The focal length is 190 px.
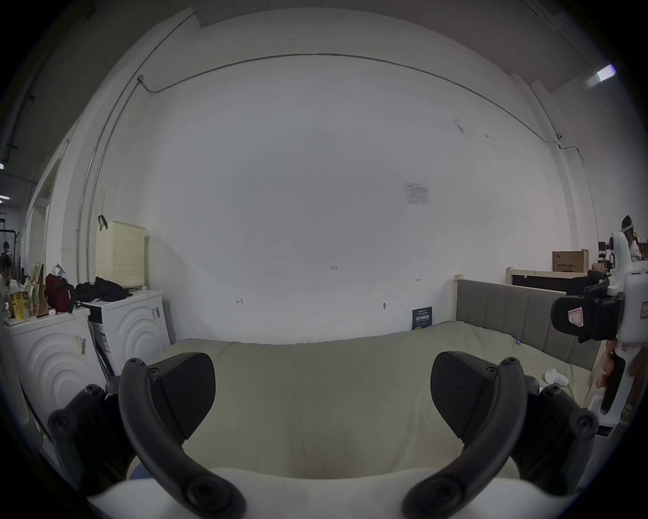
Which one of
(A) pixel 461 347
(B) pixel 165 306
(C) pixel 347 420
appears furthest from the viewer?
(B) pixel 165 306

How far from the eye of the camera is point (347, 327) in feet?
4.022

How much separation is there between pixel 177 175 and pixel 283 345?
4.974 feet

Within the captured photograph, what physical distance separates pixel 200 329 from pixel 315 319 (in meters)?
0.858

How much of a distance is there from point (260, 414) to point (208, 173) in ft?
4.906

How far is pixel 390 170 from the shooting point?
4.094ft

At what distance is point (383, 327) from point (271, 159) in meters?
1.414

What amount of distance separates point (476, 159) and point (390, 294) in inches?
62.48

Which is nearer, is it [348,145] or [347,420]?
[347,420]

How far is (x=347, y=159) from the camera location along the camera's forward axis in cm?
122.8

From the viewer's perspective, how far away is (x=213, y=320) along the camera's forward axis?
3.851 feet

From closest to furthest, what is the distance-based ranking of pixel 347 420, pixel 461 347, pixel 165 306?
pixel 347 420, pixel 461 347, pixel 165 306

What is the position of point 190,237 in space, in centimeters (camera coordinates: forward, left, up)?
(116.0, 96.3, 16.8)

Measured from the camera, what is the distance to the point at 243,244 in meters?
1.188

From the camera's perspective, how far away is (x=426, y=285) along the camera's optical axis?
126.8 centimetres

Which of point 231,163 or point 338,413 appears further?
point 231,163

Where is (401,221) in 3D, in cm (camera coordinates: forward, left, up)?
(125.3, -54.2, 27.4)

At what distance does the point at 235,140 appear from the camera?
117.3 cm

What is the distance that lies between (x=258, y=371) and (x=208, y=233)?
0.953 metres

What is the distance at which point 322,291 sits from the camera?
121.7cm

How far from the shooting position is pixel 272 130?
119.1 cm

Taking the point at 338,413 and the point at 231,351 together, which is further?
the point at 231,351

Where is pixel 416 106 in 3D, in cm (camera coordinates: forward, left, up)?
(126.5, -86.3, 143.4)
